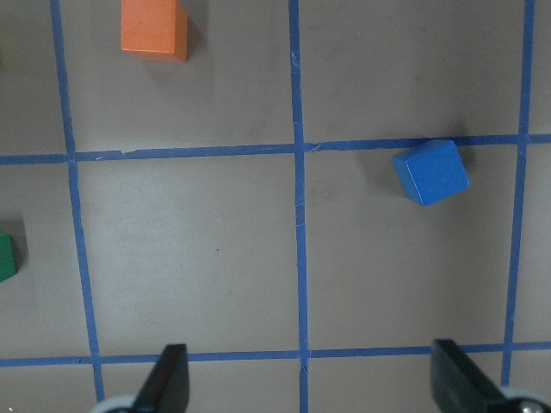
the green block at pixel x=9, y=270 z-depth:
0.438 m
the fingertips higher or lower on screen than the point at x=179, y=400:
higher
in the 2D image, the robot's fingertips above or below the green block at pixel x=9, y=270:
below
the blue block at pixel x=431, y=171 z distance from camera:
0.378 m
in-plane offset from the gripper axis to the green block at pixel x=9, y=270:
0.308 m left, 0.043 m down
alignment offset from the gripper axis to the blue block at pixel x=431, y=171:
0.133 m right, 0.066 m up
